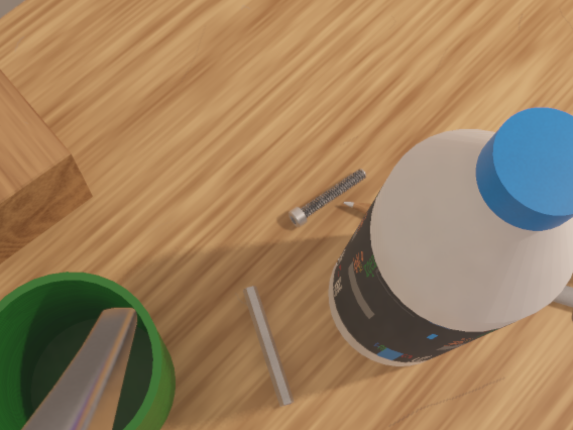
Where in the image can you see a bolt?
(325, 198)

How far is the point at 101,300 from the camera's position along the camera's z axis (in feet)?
0.92

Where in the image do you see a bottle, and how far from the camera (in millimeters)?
(467, 236), 202 millimeters

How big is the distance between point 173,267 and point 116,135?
7.4cm

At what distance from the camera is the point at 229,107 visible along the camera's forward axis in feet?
1.19

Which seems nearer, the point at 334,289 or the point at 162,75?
the point at 334,289

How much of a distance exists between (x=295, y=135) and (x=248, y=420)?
0.14 metres

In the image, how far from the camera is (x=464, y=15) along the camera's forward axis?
0.39 meters

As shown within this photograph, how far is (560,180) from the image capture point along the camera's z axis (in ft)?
0.59

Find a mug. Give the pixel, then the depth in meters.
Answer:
(42, 350), 0.312 meters

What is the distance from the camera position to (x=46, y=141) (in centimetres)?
29.2

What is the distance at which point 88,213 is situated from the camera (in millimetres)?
339

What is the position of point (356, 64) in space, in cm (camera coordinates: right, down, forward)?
(3.8, -8.1, 37.8)

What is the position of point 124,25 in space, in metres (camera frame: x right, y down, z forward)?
(-0.086, -0.100, 0.374)

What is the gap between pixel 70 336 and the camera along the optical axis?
1.038 ft

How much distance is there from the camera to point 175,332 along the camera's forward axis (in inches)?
12.80

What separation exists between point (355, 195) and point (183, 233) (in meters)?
0.09

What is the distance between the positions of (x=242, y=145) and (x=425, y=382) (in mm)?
145
